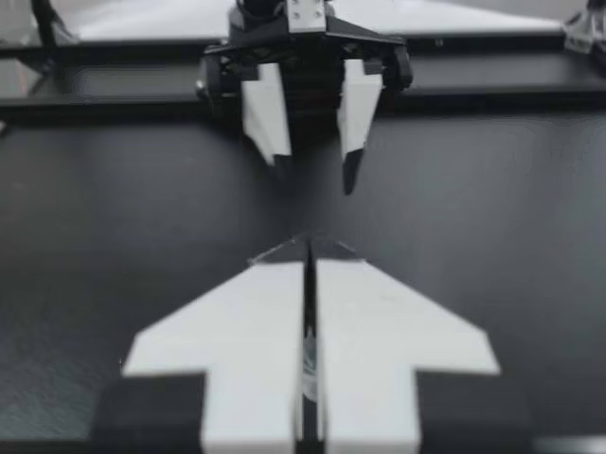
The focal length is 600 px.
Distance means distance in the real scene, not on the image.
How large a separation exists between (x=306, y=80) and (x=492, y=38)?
17.89 inches

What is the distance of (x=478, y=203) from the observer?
52.1 centimetres

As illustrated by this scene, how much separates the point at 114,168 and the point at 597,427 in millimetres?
452

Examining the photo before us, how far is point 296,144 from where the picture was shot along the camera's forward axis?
23.65 inches

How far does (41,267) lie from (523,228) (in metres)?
0.388

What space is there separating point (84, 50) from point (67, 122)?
12.9 cm

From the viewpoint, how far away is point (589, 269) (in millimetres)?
455

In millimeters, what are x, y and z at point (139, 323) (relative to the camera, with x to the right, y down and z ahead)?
(-114, 63, 428)

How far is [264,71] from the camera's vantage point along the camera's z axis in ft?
1.078

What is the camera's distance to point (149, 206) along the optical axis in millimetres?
530

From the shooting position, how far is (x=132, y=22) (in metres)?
0.789

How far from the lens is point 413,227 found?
0.500m

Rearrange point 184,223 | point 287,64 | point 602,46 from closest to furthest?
point 287,64, point 184,223, point 602,46

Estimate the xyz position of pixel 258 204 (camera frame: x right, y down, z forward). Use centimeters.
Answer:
(-3.6, -2.7, 52.9)

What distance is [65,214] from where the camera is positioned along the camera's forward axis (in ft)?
1.718

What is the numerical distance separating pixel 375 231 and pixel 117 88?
356mm

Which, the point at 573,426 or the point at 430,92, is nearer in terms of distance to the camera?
the point at 573,426

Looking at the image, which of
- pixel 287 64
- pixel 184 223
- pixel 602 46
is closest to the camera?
pixel 287 64

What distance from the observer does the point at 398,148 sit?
23.26 inches

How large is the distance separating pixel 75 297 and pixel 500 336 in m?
0.307

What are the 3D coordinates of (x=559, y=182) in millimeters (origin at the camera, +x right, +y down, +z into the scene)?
(232, -48, 540)

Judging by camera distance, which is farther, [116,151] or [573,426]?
[116,151]

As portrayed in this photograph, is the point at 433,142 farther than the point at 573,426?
Yes
